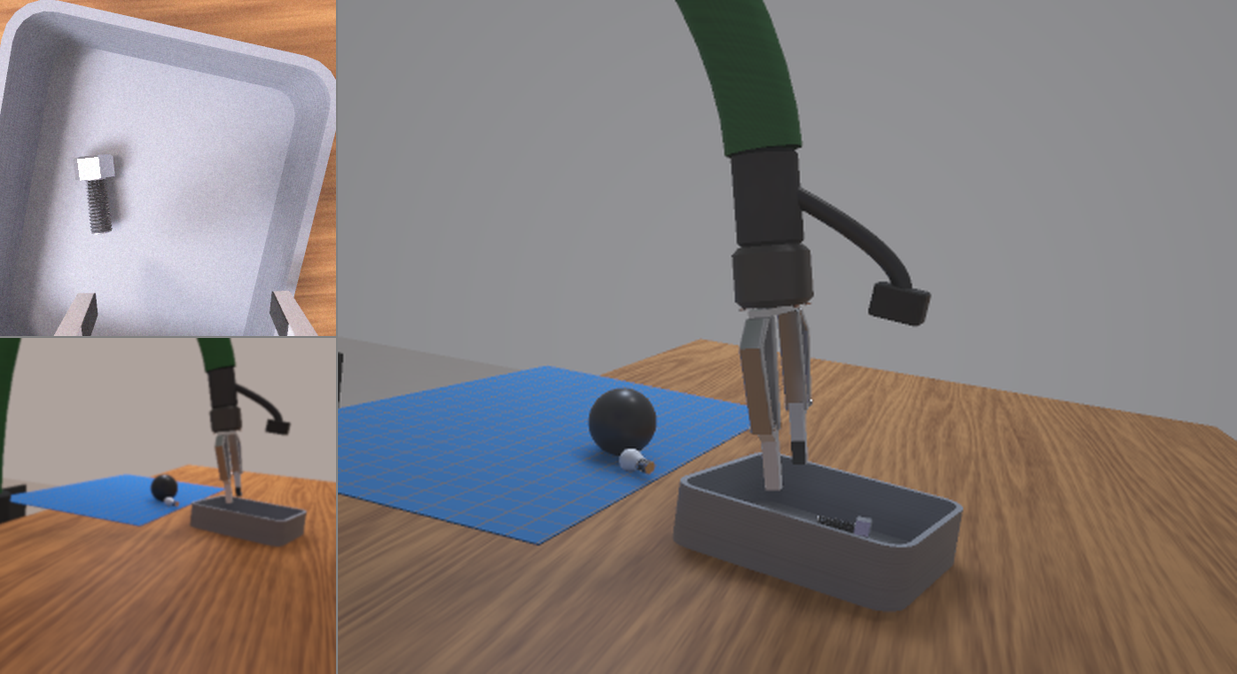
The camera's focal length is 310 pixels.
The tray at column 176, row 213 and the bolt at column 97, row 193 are 0.046m apart.
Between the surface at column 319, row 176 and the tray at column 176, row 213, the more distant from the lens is the tray at column 176, row 213.
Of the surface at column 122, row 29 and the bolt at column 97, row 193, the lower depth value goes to the surface at column 122, row 29.
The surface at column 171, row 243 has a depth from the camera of 0.178m.
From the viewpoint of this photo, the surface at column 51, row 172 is 0.179m away.
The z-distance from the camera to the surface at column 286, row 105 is 0.173m.
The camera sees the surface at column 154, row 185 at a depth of 0.177m.
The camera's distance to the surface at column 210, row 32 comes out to 0.176m.
